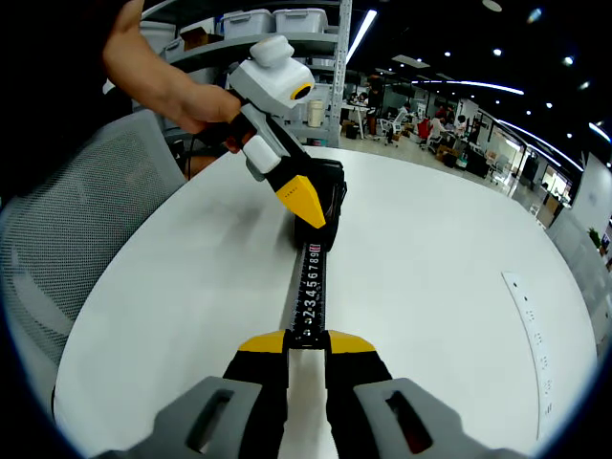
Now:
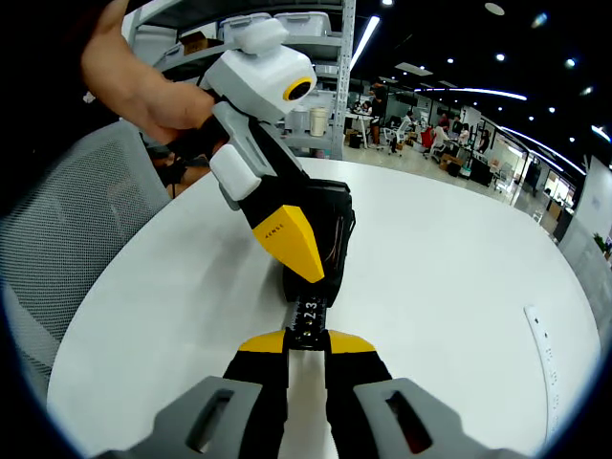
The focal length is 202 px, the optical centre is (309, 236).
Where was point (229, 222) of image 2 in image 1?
[242, 197]
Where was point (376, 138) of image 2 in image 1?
[372, 128]
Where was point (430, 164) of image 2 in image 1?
[427, 155]
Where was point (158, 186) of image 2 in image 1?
[173, 171]
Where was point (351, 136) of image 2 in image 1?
[348, 126]
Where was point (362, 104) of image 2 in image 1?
[359, 95]
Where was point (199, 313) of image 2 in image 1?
[222, 263]
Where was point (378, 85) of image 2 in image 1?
[374, 77]
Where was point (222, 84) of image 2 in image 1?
[245, 89]
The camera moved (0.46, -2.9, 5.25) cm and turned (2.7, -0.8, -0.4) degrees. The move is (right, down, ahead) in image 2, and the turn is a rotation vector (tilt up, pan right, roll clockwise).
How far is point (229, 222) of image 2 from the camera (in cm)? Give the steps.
Match in image 1: (242, 197)
Lens distortion: small
Without the rotation = (242, 197) rotated by (-2.7, 0.8, 0.4) degrees = (246, 206)
Disparity in x = 246 - 229 = 17 px
Pixels from centre = 246 - 309 = -63 px
Depth = (focal length × move right - pixels from centre × move ahead) / disparity = (202 × 0.46 - (-63) × 5.25) / 17 = (92.92 - (-330.75)) / 17 = 423.67 / 17 = 24.9 cm
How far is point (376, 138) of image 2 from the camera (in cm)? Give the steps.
Match in image 1: (372, 128)
Lens distortion: too large to triangulate
Depth by eye ≈ 379.7 cm
